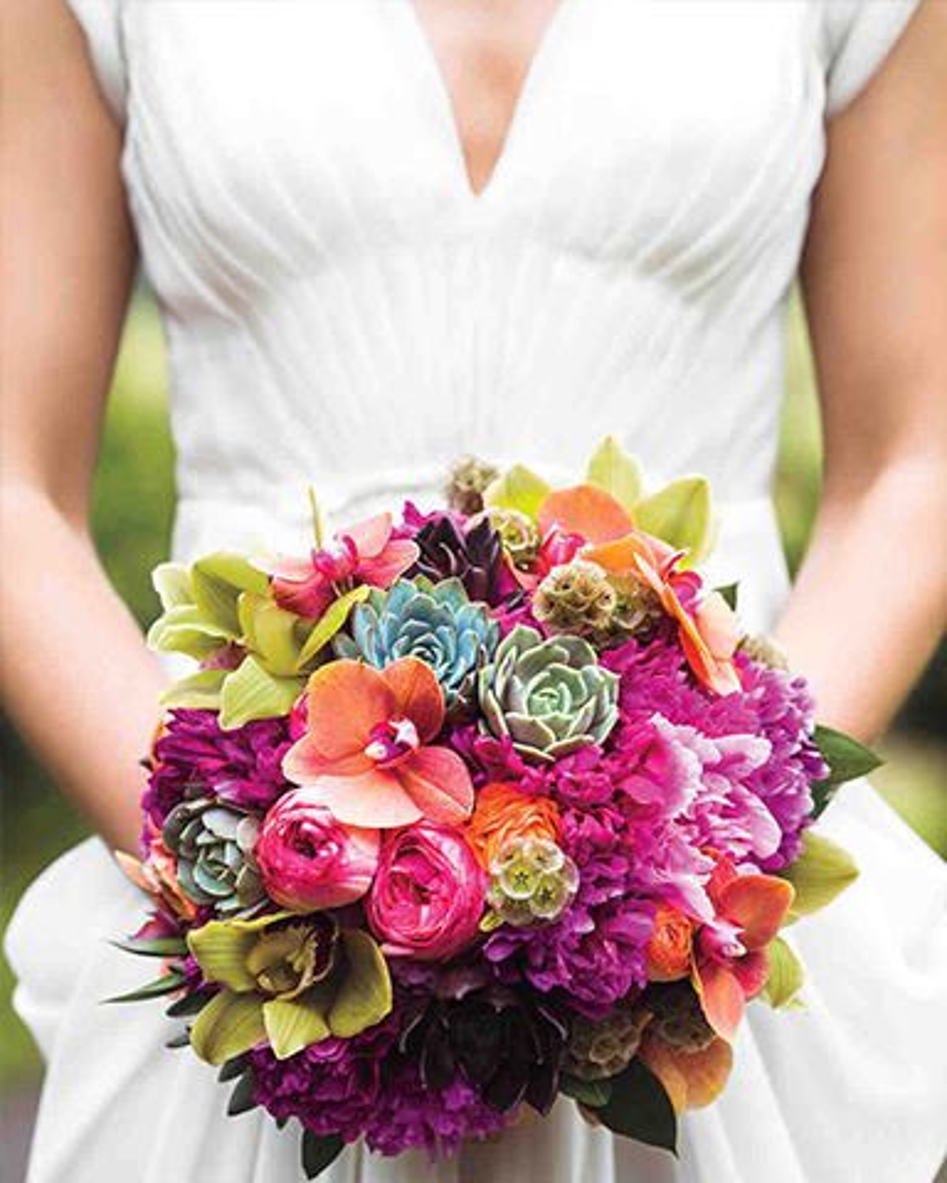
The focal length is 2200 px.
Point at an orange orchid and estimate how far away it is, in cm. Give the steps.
Position in the image: (654, 573)
Edges: (561, 489), (738, 688)
Size in pixels = √((738 − 561)² + (688 − 489)²) = 266 px
True size ≈ 9.9 cm
Depth = focal length × true size / size in pixels = 2200 × 9.9 / 266 = 81.9 cm
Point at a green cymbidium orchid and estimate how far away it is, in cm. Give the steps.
Position in the image: (627, 489)
Edges: (496, 479), (718, 518)
Size in pixels = √((718 − 496)² + (518 − 479)²) = 225 px
True size ≈ 8.8 cm
Depth = focal length × true size / size in pixels = 2200 × 8.8 / 225 = 86.0 cm
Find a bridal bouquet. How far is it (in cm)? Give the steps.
Position in the image: (479, 817)
Edges: (131, 994), (775, 654)
Size in pixels = √((775 − 131)² + (994 − 654)²) = 728 px
True size ≈ 25.7 cm
Depth = focal length × true size / size in pixels = 2200 × 25.7 / 728 = 77.7 cm
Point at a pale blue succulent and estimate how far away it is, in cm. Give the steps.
Position in the image: (425, 634)
Edges: (353, 614), (491, 654)
Size in pixels = √((491 − 353)² + (654 − 614)²) = 144 px
True size ≈ 5.1 cm
Depth = focal length × true size / size in pixels = 2200 × 5.1 / 144 = 77.9 cm
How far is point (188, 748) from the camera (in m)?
0.802
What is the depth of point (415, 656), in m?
0.772
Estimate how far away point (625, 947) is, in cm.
75.8
